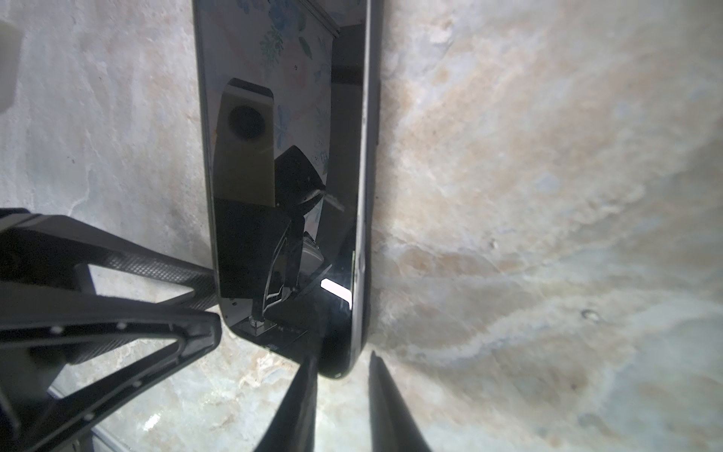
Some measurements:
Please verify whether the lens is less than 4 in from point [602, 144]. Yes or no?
yes
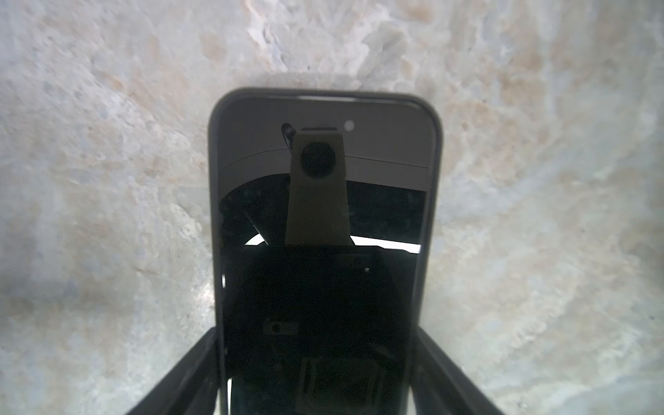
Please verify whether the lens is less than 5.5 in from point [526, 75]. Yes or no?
yes
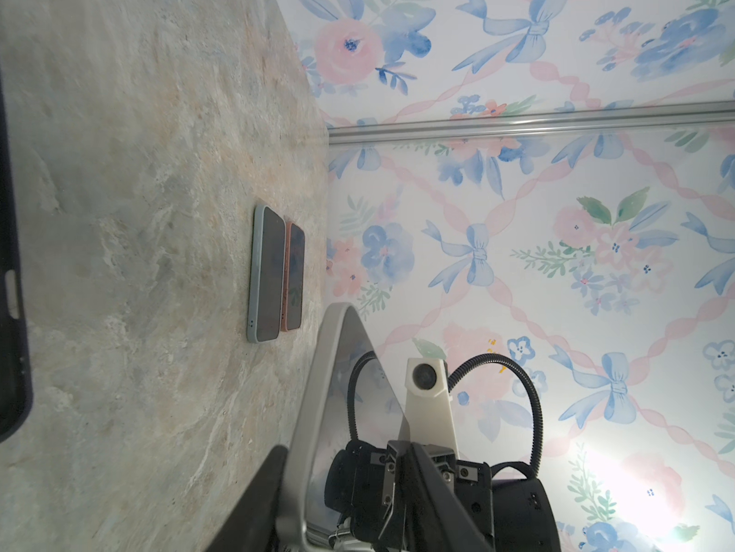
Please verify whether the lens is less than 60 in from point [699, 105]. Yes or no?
yes
